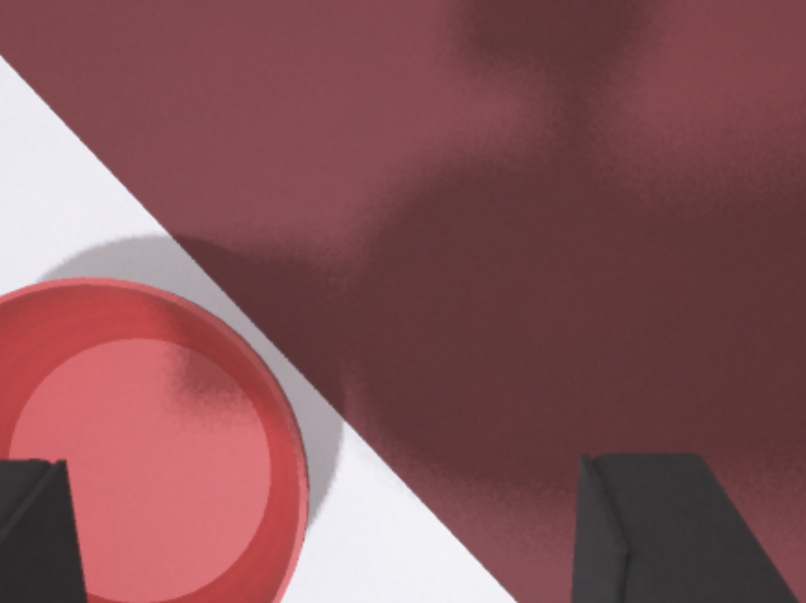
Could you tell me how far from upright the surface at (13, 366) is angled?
33°
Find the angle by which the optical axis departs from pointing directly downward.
3°
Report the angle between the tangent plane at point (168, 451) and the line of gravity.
90°
